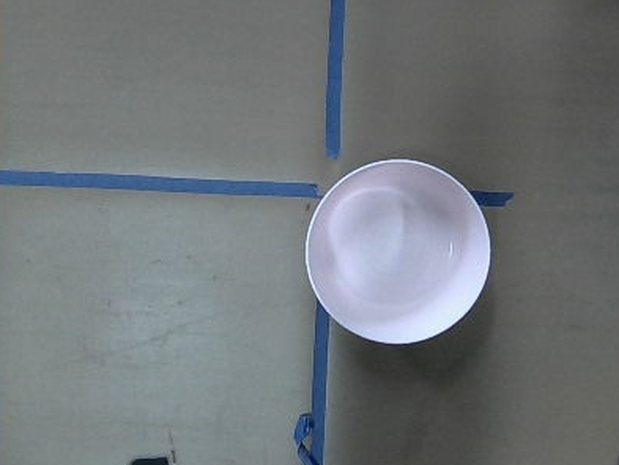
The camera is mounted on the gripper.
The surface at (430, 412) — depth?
52.7cm

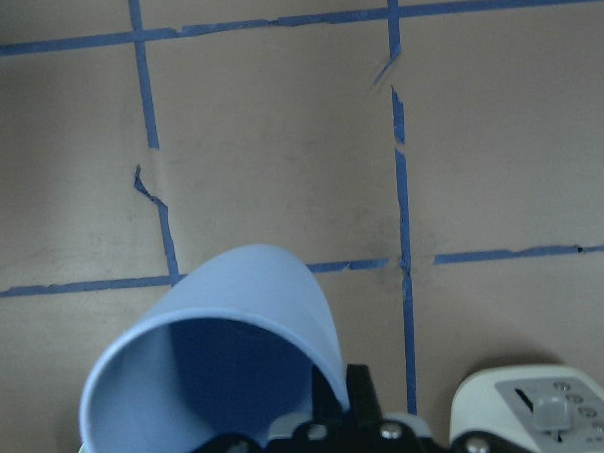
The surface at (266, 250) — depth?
22.8cm

